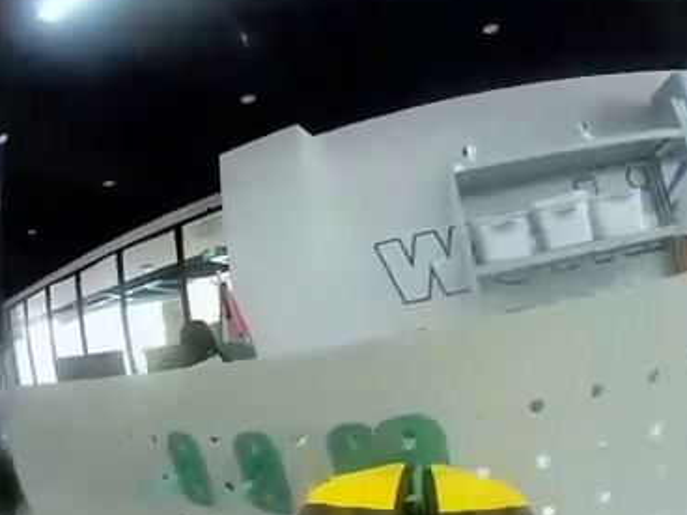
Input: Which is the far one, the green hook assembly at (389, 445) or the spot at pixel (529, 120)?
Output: The spot at pixel (529, 120)
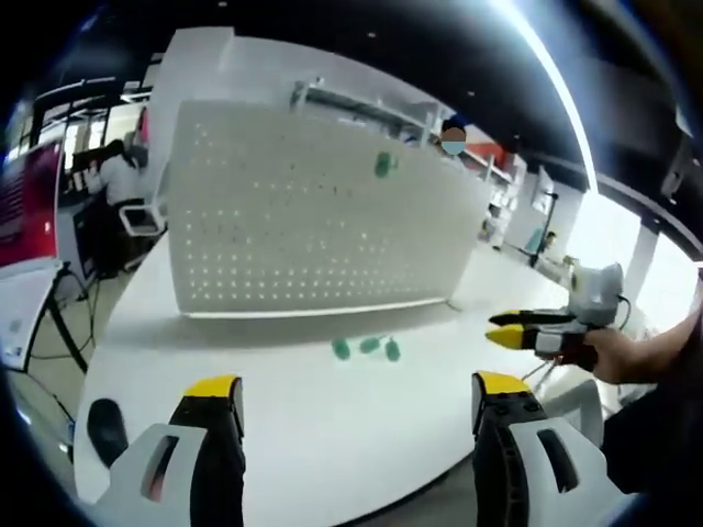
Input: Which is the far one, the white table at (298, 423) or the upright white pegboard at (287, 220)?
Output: The upright white pegboard
